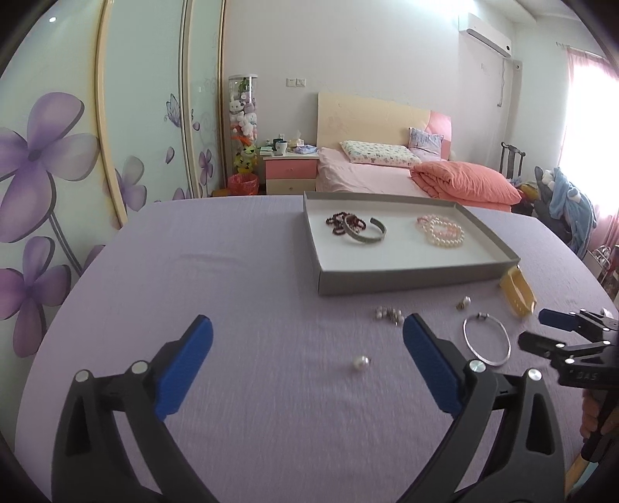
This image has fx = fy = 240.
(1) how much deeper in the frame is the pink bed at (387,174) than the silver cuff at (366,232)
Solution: 124.8 cm
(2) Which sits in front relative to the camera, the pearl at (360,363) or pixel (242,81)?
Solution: the pearl at (360,363)
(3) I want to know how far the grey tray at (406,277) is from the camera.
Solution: 24.1 cm
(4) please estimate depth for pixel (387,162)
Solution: 176.6 cm
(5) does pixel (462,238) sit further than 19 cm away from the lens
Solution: yep
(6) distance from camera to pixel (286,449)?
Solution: 12.3 cm
